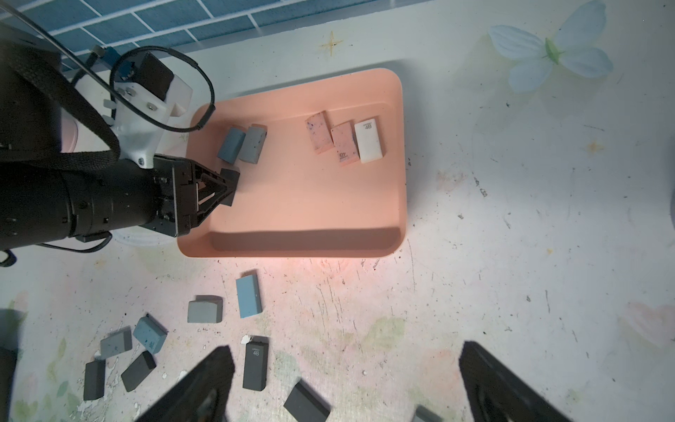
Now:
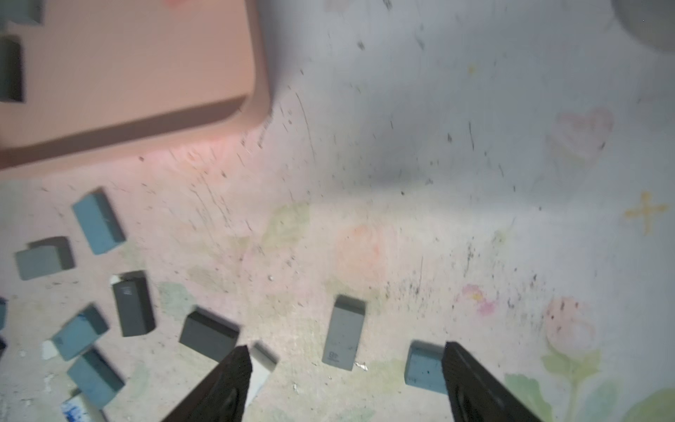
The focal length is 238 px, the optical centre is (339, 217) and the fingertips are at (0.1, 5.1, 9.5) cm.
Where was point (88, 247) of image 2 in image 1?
[237, 310]
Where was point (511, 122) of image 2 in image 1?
[584, 298]
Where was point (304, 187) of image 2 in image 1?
[403, 307]
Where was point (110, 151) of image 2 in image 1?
[274, 252]
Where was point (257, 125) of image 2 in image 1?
[380, 256]
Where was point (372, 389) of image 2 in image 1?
out of view
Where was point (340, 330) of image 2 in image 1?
out of view
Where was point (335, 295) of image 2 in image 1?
[416, 404]
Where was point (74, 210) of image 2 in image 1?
[236, 282]
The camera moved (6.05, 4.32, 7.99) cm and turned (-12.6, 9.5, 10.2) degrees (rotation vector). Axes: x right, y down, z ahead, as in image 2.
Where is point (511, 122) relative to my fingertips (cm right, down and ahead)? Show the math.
Same point in image 1: (584, 298)
Lens distortion: small, but non-square pixels can throw off triangulation
Estimated depth: about 16.8 cm
Right of the camera: about 12.2 cm
Down from the camera: about -6.3 cm
Offset = (right, down, depth) - fingertips = (12.2, -6.3, 16.8) - (0.1, 5.1, 9.5) = (12.1, -11.4, 7.3) cm
Between the fingers? no
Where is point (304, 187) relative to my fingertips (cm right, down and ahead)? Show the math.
Same point in image 1: (403, 307)
Lens distortion: small
With the camera's turn undone = (403, 307) rotated by (12.6, -9.5, -10.2) degrees = (369, 241)
Shift in x = 369 - 304 = 65 px
Pixels from centre = 369 - 339 = 30 px
Depth = (focal length * move right - pixels from centre * move ahead) / shift = (238 * 6.05 - 30 * 7.99) / 65 = (1439.9 - 239.7) / 65 = 1200.2 / 65 = 18.5 cm
Right of the camera = (x - centre x) * depth / focal length = (304 - 339) * 18.5 / 238 = -2.7 cm
Down from the camera = (y - centre y) * depth / focal length = (187 - 217) * 18.5 / 238 = -2.3 cm
Offset = (right, down, depth) - fingertips = (-2.7, -2.3, 18.5) - (0.1, 5.1, 9.5) = (-2.8, -7.4, 9.0) cm
Between the fingers? no
